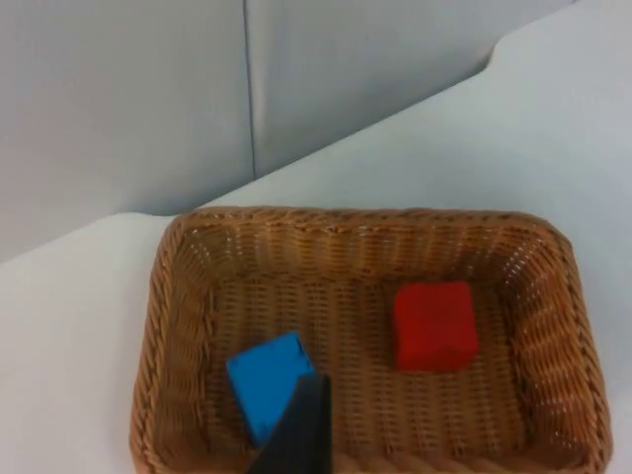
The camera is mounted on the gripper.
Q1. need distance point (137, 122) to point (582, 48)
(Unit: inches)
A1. 18.2 inches.

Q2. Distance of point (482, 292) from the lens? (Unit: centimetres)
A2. 47.6 centimetres.

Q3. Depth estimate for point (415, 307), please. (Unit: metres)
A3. 0.408 metres.

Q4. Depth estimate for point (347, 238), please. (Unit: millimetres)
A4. 446 millimetres.

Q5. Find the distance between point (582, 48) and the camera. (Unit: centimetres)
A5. 63.2 centimetres.

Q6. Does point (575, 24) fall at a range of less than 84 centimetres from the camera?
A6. Yes.

